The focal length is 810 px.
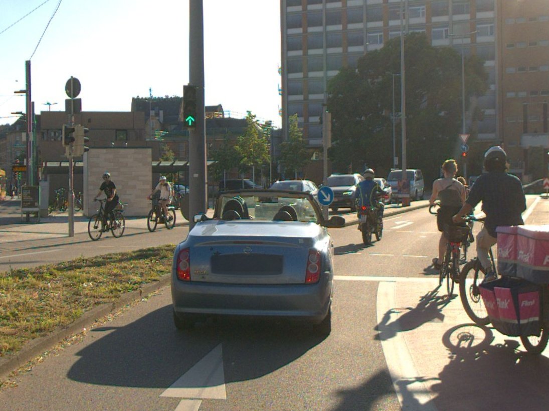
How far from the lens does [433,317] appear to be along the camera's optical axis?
9.40 m

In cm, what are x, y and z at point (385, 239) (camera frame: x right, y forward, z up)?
(281, 2087, -83)

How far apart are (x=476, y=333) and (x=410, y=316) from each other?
1034mm

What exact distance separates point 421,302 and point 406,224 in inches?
642

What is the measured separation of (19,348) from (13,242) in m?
15.5

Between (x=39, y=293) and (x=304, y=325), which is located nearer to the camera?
(x=304, y=325)

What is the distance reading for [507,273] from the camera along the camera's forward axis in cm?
782

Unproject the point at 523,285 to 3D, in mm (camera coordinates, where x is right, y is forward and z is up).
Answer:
(2237, 7496, -684)

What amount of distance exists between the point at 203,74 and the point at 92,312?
8.26 meters

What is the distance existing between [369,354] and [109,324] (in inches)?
113

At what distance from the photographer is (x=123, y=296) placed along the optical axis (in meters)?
9.82

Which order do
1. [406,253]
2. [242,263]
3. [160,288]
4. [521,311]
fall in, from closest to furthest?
1. [521,311]
2. [242,263]
3. [160,288]
4. [406,253]

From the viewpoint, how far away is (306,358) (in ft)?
23.5

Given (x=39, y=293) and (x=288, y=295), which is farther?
(x=39, y=293)

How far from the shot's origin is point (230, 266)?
25.5ft

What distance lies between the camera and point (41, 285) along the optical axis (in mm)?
10298

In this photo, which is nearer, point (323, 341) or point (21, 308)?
point (323, 341)

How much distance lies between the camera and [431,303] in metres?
10.5

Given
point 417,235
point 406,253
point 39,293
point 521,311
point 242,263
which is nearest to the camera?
point 521,311

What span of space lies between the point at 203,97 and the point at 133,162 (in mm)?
18486

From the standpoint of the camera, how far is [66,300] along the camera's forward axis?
9.45 m

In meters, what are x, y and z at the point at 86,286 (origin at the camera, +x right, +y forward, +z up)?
(-2.44, 10.47, -1.00)

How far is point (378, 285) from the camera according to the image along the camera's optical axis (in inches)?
477
